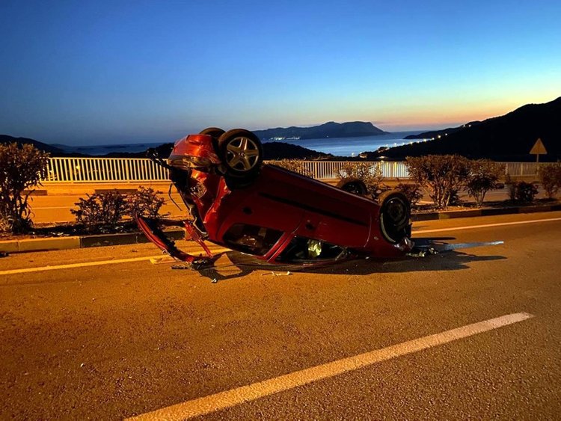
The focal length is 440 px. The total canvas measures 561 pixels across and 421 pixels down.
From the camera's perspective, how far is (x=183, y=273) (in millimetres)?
5891

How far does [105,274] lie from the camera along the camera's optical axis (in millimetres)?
5809

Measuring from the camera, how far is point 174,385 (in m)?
3.13

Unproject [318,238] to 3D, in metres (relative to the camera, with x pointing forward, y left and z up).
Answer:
(5.70, -0.49, -0.36)

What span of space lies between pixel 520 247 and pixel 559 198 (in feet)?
31.3

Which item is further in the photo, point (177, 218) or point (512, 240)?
point (177, 218)

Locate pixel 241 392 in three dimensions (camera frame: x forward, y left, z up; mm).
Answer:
(3055, 269, -1270)

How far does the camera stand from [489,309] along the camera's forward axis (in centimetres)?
470

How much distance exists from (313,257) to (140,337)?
9.19 ft

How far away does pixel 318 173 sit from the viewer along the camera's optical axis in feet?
62.7

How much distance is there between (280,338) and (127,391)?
1389 mm

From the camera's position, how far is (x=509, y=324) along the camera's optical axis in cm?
432

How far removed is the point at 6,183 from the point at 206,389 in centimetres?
638

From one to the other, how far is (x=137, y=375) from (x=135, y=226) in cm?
566

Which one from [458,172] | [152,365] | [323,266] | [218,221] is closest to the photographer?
[152,365]

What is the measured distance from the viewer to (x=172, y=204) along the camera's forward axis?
1312cm

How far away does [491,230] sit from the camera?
9508mm

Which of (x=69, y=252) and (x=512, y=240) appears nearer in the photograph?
(x=69, y=252)

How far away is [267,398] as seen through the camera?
298 cm

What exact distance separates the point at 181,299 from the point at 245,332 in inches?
45.8

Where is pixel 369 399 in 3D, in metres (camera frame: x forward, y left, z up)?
(2.97, -0.60, -1.29)

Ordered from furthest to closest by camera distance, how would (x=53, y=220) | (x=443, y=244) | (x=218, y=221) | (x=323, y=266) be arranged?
(x=53, y=220)
(x=443, y=244)
(x=323, y=266)
(x=218, y=221)

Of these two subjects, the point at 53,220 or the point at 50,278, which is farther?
the point at 53,220
